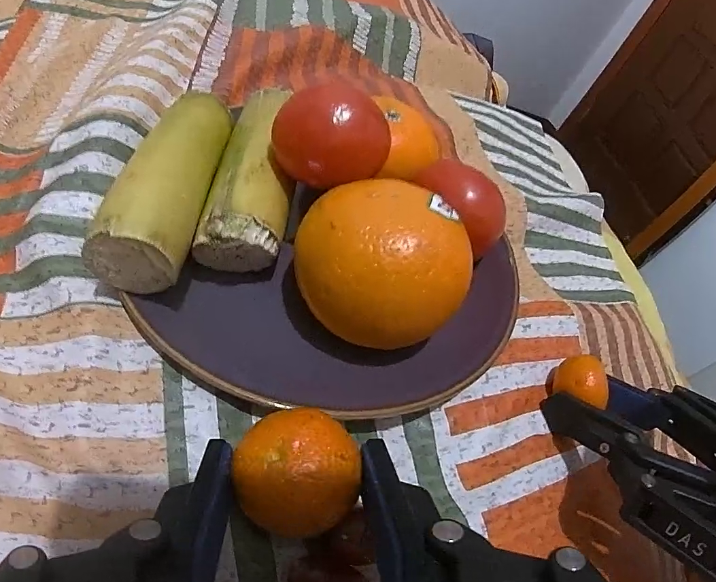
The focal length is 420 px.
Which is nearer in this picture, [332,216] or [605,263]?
[332,216]

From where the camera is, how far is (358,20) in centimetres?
35.5

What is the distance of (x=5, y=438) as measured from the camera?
0.093 m

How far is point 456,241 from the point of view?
0.143m

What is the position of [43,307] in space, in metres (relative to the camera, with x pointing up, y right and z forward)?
(-0.003, -0.120, 0.128)

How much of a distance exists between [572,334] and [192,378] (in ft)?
0.670

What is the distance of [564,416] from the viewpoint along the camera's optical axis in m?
0.173

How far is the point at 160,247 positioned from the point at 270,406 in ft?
0.200

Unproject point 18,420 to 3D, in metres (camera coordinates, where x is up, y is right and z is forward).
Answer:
(-0.040, -0.112, 0.100)

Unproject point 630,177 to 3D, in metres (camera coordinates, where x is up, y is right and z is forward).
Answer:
(0.572, 1.304, 1.628)

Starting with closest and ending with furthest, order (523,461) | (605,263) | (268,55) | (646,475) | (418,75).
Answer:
1. (646,475)
2. (523,461)
3. (268,55)
4. (605,263)
5. (418,75)

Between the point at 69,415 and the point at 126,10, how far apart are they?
1.207 ft

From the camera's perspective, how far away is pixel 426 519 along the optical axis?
80 mm

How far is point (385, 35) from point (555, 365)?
14.17 inches

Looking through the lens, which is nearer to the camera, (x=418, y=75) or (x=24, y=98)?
(x=24, y=98)

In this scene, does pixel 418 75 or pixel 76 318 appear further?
pixel 418 75

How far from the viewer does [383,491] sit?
89 mm

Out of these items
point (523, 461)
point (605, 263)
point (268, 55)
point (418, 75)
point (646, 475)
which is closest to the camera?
point (646, 475)

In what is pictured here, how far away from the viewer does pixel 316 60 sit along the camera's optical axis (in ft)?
1.018

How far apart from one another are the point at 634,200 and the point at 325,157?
202.2 centimetres

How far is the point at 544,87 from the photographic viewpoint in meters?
1.818

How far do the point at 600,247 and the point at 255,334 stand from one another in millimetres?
311

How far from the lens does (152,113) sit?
0.667 feet
